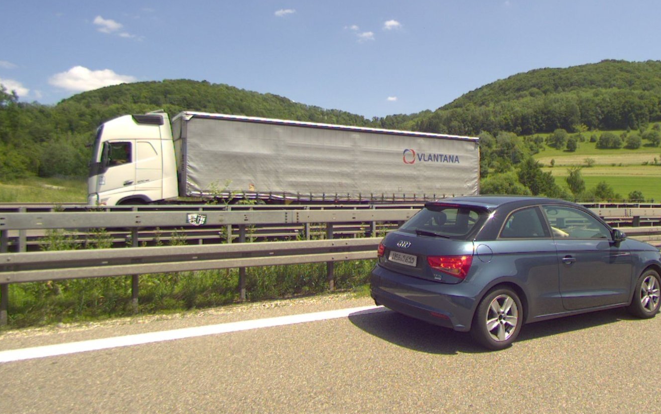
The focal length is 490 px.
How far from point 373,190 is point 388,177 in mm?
991

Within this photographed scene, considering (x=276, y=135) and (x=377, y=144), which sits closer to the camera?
(x=276, y=135)

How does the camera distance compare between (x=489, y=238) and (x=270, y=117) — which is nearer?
(x=489, y=238)

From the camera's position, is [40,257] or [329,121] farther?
[329,121]

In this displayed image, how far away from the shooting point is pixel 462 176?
2293 centimetres

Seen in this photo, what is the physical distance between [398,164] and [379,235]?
55.9ft

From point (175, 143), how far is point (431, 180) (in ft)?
36.5

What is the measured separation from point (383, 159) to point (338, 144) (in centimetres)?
223

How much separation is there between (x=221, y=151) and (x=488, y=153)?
12947 millimetres

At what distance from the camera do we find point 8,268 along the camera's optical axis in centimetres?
549

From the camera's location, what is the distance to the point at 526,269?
180 inches

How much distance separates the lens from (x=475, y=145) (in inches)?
915

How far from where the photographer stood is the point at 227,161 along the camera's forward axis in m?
18.2

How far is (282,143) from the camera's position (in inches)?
746

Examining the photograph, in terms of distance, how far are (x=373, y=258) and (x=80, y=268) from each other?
3.39m

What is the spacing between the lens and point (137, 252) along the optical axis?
6.02 metres

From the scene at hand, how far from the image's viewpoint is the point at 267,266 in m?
7.35

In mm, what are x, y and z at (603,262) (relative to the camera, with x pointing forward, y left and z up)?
(5108, -2967, -583)

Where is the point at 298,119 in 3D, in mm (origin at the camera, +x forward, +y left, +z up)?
(19209, 1232, 3315)

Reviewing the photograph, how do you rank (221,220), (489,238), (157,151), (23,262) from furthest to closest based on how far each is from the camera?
(157,151)
(221,220)
(23,262)
(489,238)

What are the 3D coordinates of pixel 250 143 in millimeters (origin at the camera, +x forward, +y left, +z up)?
(18448, 2955, 2284)

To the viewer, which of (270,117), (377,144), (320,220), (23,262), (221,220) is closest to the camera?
(23,262)

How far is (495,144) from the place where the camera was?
2366cm
